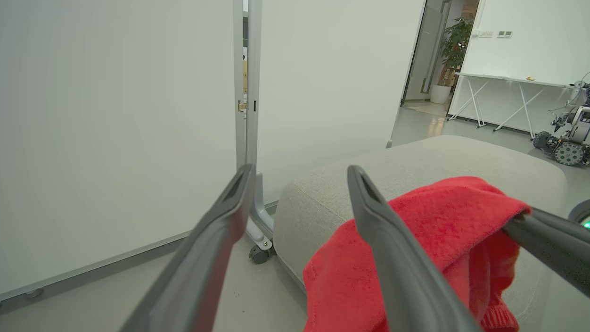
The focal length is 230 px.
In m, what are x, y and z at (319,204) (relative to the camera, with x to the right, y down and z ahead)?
(0.057, 0.089, 0.537)

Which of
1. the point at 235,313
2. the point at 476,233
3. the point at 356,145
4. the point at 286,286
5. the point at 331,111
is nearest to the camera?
the point at 476,233

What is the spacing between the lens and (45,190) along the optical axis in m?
0.495

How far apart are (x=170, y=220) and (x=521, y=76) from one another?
412.1 centimetres

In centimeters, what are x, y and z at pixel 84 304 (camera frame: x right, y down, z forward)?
(-55.7, 36.8, 58.4)

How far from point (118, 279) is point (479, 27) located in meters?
4.489

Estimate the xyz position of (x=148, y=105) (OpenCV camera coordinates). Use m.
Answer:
(-0.366, -0.152, 0.567)

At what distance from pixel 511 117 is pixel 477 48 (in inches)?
42.45

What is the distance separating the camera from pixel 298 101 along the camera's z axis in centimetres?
85.8

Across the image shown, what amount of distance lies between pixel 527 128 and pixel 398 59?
310.1 centimetres

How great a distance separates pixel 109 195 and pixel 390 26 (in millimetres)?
1249

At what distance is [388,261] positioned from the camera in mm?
67

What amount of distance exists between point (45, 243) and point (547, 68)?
4409 millimetres

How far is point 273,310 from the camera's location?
628mm

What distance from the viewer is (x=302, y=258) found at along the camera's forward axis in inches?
22.00

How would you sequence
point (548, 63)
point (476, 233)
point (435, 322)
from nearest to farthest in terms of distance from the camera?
point (435, 322)
point (476, 233)
point (548, 63)

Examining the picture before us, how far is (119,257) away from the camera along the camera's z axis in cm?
65.5

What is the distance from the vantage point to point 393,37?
1.073 m

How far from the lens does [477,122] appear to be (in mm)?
3337

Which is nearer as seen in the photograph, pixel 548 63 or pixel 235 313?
pixel 235 313

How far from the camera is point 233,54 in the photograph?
25.65 inches

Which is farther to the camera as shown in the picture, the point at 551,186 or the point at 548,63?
the point at 548,63

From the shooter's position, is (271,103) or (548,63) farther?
(548,63)
